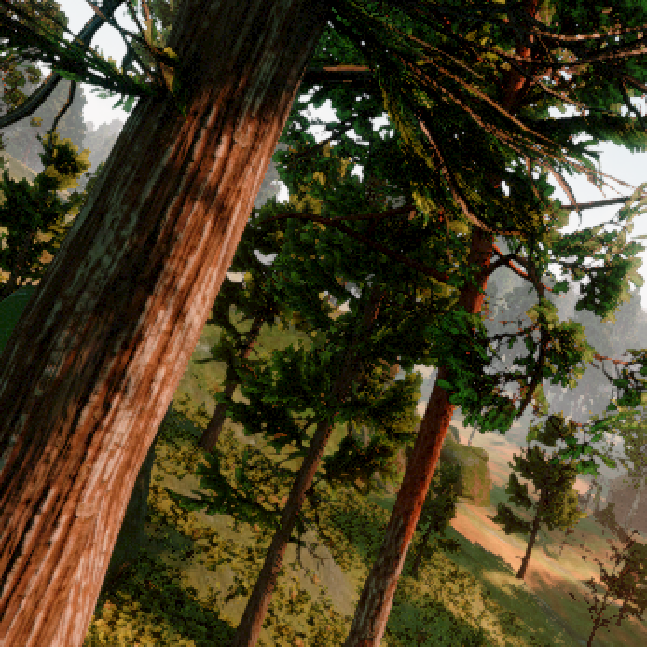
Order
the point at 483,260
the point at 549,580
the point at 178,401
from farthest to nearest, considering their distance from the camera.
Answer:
1. the point at 549,580
2. the point at 178,401
3. the point at 483,260

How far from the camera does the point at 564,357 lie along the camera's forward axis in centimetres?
866

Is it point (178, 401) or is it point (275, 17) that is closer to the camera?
point (275, 17)

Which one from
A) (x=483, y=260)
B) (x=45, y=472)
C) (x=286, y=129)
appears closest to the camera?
(x=45, y=472)

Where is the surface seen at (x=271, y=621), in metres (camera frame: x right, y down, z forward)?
(-1.55, 10.31, 22.05)

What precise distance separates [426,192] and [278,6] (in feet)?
9.75

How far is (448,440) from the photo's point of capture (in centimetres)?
5737

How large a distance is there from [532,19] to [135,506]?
61.1 ft

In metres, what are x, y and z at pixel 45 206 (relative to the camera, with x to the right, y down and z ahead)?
(-9.57, -4.28, 23.12)

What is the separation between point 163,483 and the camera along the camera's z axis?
2612 centimetres

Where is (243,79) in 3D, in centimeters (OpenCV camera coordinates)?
(-67, -218, 539)

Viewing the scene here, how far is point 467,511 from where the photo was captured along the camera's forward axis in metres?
51.3

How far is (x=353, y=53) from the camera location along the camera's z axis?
11915mm

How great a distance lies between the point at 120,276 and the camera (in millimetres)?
5243

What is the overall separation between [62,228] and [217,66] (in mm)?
20114

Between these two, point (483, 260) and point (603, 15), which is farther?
point (483, 260)

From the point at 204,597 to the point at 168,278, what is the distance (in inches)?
743

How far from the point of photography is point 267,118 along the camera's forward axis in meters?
5.60

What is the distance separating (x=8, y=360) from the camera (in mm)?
5404

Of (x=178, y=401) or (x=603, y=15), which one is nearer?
(x=603, y=15)

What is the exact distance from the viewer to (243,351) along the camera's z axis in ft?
101

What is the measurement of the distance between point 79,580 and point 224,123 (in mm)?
4035

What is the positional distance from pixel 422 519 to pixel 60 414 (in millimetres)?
30135
